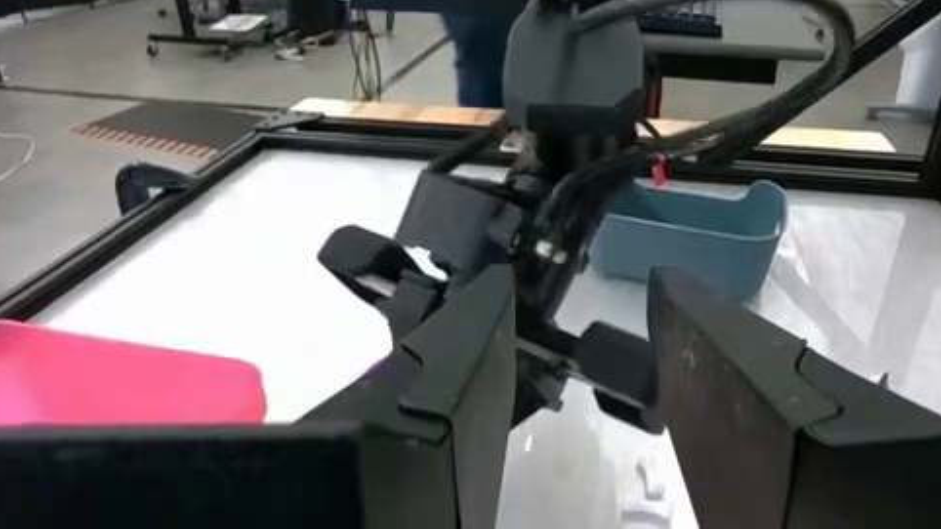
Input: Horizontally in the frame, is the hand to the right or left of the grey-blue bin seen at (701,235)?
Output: Left.
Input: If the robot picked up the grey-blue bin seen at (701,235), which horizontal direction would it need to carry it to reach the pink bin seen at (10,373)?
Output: Left.
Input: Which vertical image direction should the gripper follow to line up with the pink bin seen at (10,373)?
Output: Down.
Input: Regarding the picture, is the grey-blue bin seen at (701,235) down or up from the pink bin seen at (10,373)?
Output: Up.
